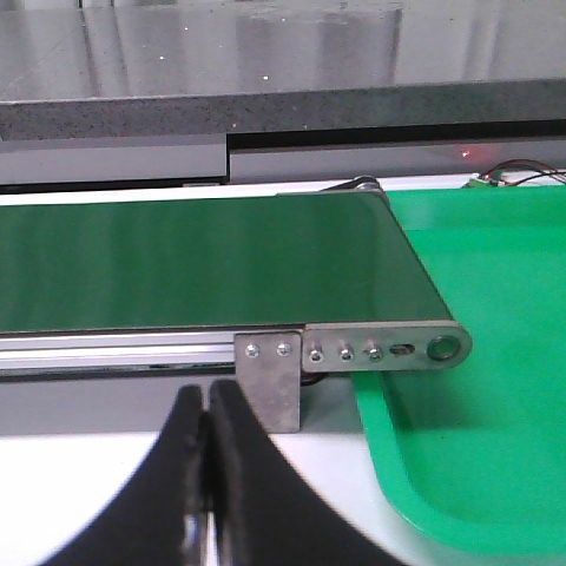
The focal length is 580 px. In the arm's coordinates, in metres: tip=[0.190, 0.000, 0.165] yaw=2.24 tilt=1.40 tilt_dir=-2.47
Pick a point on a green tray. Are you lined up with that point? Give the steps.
Green tray: pixel (479, 441)
Where the gripper would land if lowered straight down: below the image
Gap right in the image ~ 0.134 m
Gap up in the image ~ 0.132 m
Image right, in the arm's axes = (cos(yaw), sin(yaw)) = (cos(2.24), sin(2.24)) = (-0.620, 0.784)
Image up, in the arm's axes = (-sin(yaw), cos(yaw)) = (-0.784, -0.620)
Move = gap right * image right + gap up * image up = 0.134 * (-0.620, 0.784) + 0.132 * (-0.784, -0.620) = (-0.187, 0.023) m
New position = tip + move = (0.190, 0.000) + (-0.187, 0.023) = (0.003, 0.023) m
Length of the move = sqrt((-0.187)**2 + 0.023**2) = 0.188 m
Lined up (within 0.02 m)? 0.188 >= 0.02, so no
